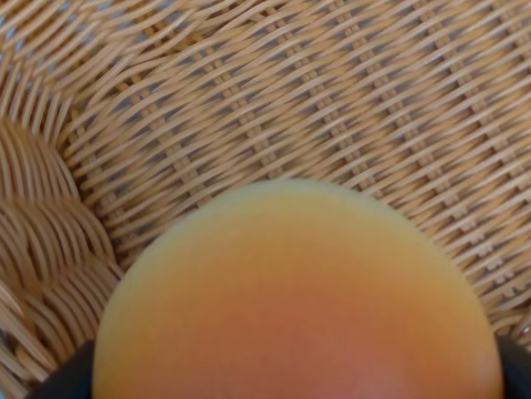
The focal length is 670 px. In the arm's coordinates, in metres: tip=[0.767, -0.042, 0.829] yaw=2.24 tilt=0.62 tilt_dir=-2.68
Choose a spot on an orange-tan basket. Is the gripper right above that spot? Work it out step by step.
Orange-tan basket: pixel (117, 75)
Where the gripper would land: (295, 358)
Offset right in the picture ~ -0.041 m
Offset up in the picture ~ 0.082 m
Picture right, in the arm's axes = (cos(yaw), sin(yaw)) = (cos(2.24), sin(2.24)) = (-0.620, 0.784)
Picture up, in the arm's axes = (-sin(yaw), cos(yaw)) = (-0.784, -0.620)
Move = offset right * picture right + offset up * picture up = -0.041 * (-0.620, 0.784) + 0.082 * (-0.784, -0.620) = (-0.039, -0.083) m
Goal = tip + move = (0.767, -0.042) + (-0.039, -0.083) = (0.728, -0.125) m
Length of the move = sqrt((-0.039)**2 + (-0.083)**2) = 0.092 m
Lined up (within 0.02 m)? 0.092 >= 0.02, so no
